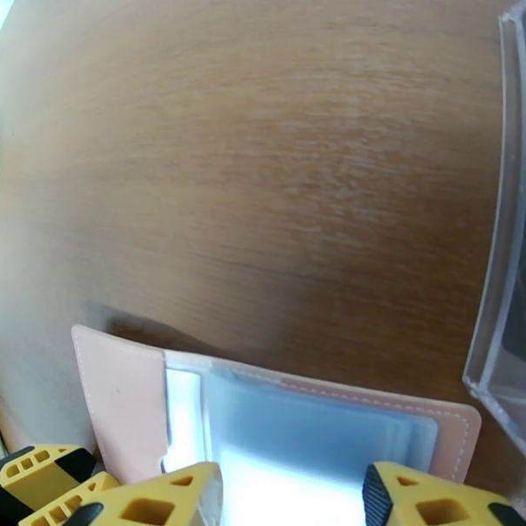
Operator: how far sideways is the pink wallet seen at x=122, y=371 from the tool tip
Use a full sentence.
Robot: To line the gripper up with the pink wallet seen at x=122, y=371, it needs to move 74 mm to the left.
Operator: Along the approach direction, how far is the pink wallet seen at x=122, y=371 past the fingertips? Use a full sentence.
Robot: The approach depth from the fingertips to the pink wallet seen at x=122, y=371 is about 39 mm.
